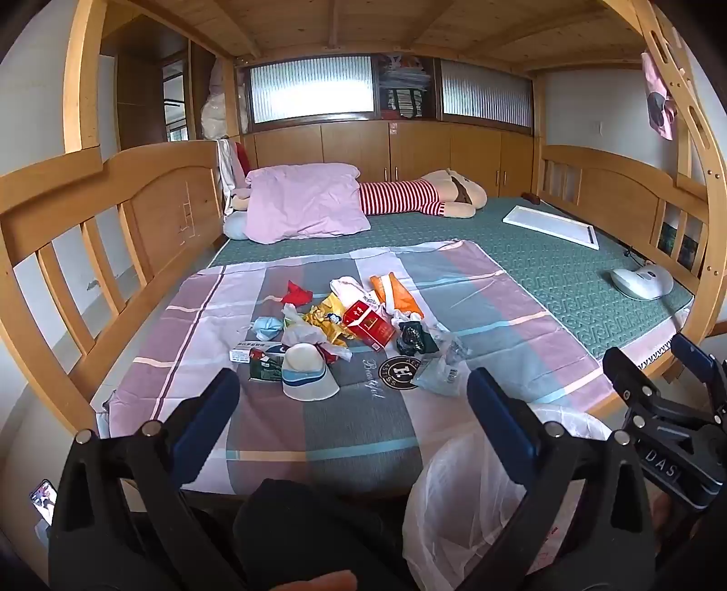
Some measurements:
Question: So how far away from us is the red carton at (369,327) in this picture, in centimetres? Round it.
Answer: 51 cm.

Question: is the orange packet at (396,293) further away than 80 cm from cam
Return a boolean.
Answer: False

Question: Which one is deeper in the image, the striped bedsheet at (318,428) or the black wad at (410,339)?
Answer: The black wad.

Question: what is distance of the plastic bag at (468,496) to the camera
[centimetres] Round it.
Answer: 28 cm.

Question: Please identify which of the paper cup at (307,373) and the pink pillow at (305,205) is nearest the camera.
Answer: The paper cup.

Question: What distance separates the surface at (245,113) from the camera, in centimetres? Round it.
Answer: 131 cm.

